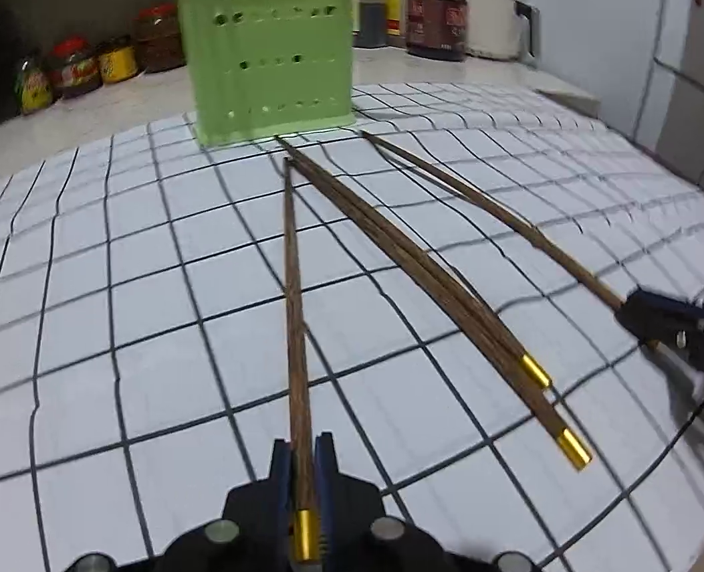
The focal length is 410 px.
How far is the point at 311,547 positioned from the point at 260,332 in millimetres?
89

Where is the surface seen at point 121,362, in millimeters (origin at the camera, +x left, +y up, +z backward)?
(94, -29, -147)

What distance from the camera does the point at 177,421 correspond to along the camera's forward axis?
0.424 ft

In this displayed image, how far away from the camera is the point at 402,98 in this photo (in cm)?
43.9

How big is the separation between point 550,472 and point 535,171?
257 millimetres

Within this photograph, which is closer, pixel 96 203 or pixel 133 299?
pixel 133 299

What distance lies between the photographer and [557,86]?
680 mm

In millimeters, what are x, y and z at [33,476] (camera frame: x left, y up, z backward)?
(114, -65, -103)

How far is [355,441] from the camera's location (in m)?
0.131

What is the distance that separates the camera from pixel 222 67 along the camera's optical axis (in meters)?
0.279

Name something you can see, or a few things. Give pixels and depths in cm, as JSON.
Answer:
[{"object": "green perforated utensil holder", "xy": [273, 65], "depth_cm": 29.4}, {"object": "grid mat", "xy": [32, 370], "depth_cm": 13.9}]

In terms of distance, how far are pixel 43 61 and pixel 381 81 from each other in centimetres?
60.6

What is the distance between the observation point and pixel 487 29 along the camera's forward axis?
0.720 m

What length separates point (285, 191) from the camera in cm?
25.2

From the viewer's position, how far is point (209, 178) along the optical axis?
265mm

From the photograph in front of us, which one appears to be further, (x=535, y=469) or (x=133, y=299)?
(x=133, y=299)

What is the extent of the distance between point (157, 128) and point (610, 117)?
2.765 feet
